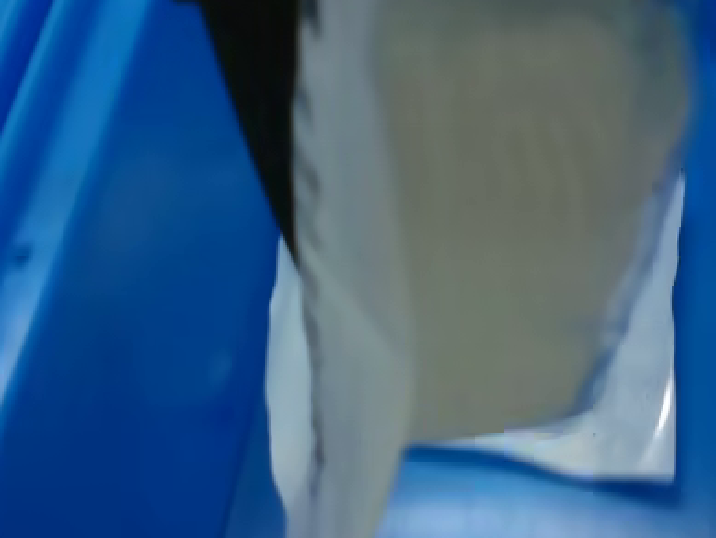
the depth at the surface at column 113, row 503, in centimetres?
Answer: 18.8 centimetres
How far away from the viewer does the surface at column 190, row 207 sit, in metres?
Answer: 0.199 metres
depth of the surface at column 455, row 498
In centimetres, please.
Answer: 25.3 centimetres
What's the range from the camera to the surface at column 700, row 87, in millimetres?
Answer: 308 millimetres
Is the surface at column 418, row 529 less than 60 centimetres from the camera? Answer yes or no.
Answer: yes
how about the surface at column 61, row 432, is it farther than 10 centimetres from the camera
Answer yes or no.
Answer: yes
